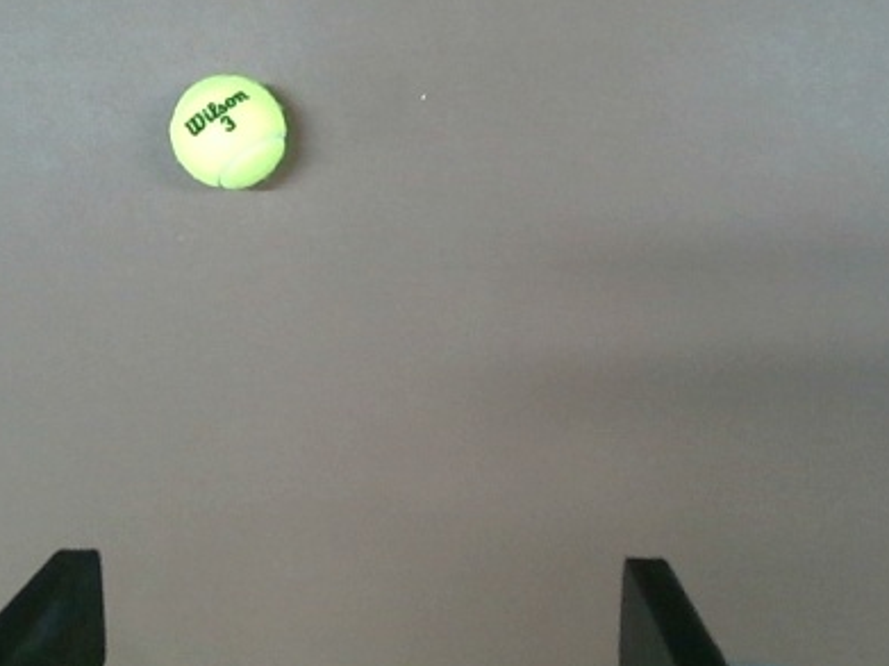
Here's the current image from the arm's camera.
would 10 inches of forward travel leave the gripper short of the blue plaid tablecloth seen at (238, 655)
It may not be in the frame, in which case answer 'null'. null
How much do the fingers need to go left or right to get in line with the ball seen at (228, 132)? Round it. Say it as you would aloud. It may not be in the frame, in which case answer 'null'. Four inches left
